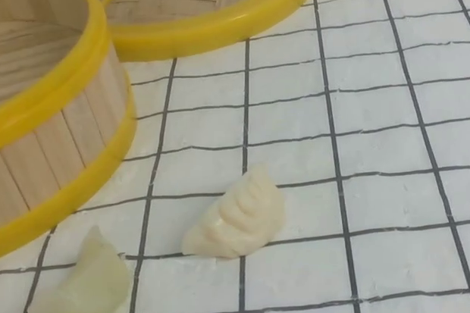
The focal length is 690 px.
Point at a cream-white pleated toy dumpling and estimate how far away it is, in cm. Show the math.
Location: (243, 219)
Edges: (205, 255), (277, 188)
Apparent span = √((277 - 205)² + (255 - 188)²) = 98 px
True span ≈ 4.5 cm
Distance = focal length · true span / apparent span = 690 · 4.5 / 98 = 31.7 cm
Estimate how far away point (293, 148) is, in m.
0.358
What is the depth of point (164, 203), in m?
0.340
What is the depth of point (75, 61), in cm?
32.8
